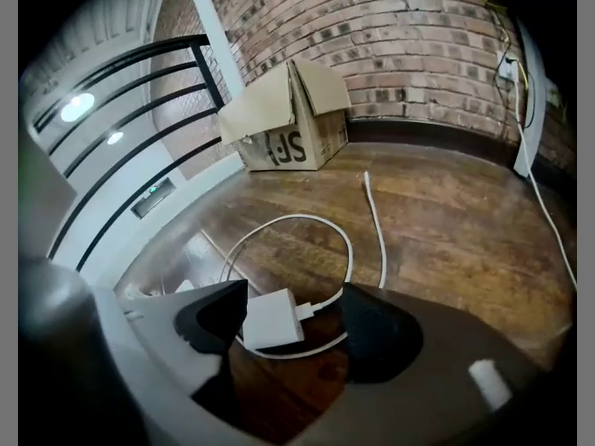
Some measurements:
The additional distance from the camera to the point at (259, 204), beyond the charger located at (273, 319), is 9.0 inches.
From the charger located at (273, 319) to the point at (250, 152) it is 22.6 inches.
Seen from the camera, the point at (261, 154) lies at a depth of 18.5 inches.
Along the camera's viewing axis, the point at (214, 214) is 15.1 inches out.
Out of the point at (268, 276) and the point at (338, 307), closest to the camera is the point at (338, 307).
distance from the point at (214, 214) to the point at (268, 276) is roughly 12.4 inches
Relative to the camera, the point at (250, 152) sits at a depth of 19.9 inches.
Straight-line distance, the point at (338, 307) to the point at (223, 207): 16.6 inches.
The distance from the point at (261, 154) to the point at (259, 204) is 9.9 inches.
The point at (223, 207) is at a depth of 15.9 inches.
